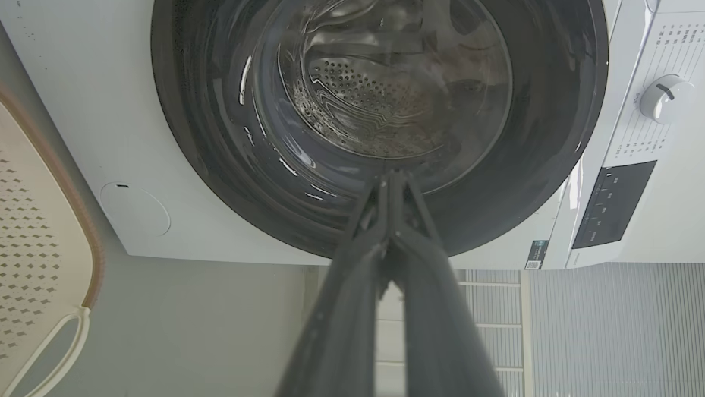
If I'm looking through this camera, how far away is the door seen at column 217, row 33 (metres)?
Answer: Roughly 0.398 m.
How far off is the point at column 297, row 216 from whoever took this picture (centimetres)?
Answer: That's 53.9 cm.
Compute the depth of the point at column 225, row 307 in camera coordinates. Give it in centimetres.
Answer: Around 111.9 cm.
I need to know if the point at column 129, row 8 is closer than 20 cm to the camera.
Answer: nope
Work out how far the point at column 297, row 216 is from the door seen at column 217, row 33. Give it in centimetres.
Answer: Straight line: 25.5 cm.
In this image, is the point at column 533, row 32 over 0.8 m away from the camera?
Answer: nope
